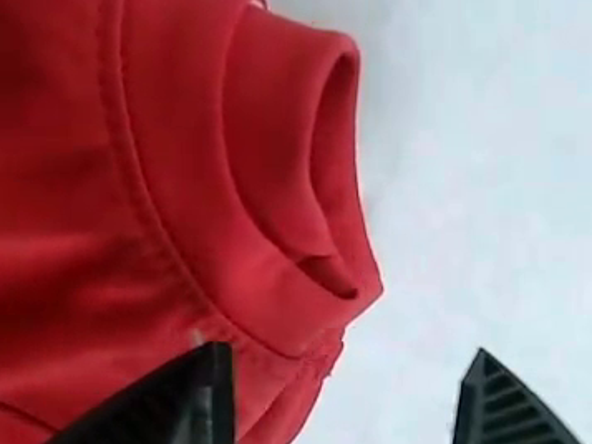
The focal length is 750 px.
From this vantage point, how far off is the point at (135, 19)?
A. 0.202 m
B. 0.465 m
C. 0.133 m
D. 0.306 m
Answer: C
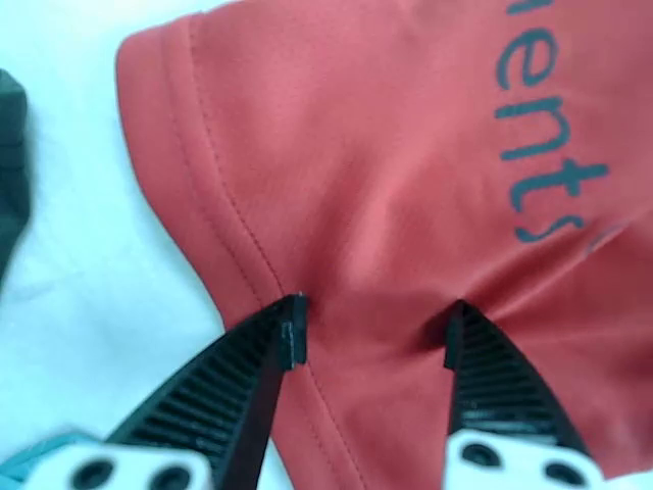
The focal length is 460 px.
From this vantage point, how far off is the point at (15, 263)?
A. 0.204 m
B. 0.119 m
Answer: B
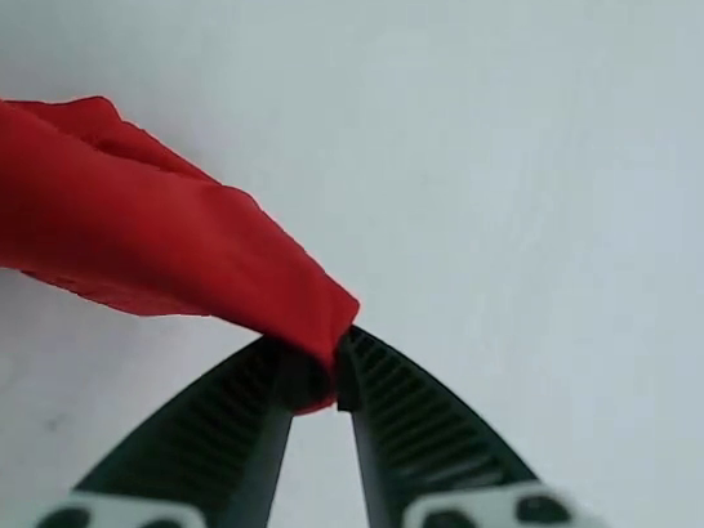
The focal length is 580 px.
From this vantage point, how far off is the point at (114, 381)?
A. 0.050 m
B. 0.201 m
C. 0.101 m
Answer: B
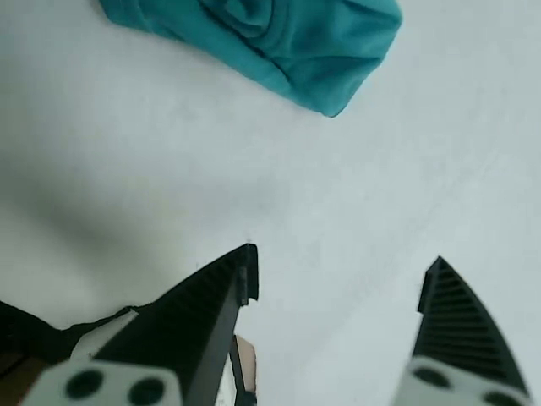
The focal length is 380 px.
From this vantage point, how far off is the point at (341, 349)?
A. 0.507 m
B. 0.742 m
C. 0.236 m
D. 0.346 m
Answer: C
